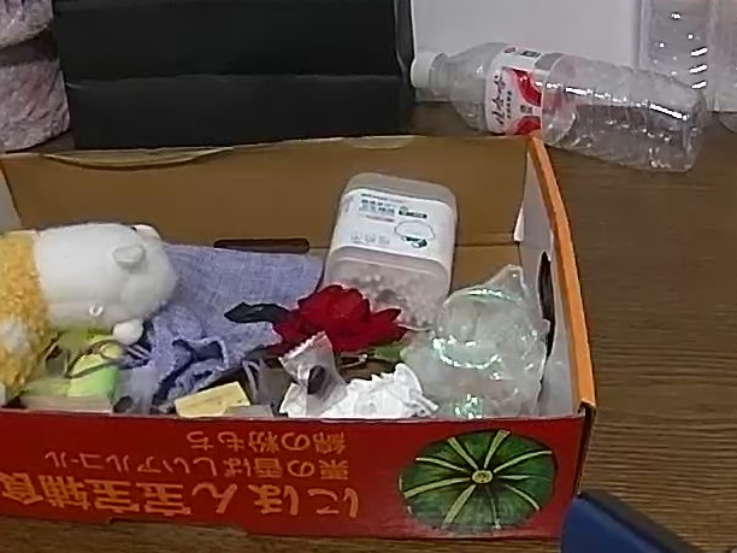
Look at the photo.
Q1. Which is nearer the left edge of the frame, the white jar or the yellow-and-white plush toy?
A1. the yellow-and-white plush toy

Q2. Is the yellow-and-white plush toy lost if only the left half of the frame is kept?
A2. no

